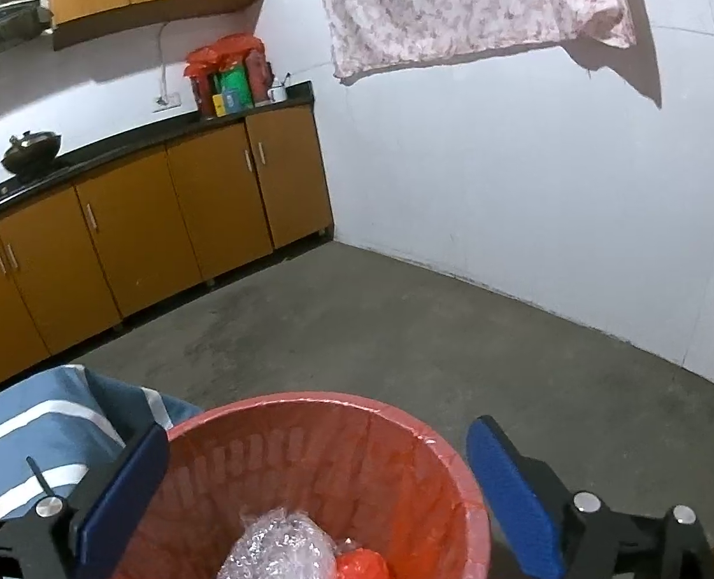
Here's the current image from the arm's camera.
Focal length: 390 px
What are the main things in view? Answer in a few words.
Cabinets, counter, pot, red bin, plastic bags, curtain, striped cloth

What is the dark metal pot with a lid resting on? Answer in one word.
Counter

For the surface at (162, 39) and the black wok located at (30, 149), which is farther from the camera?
surface at (162, 39)

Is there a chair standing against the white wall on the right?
No, there is no chair against that wall.

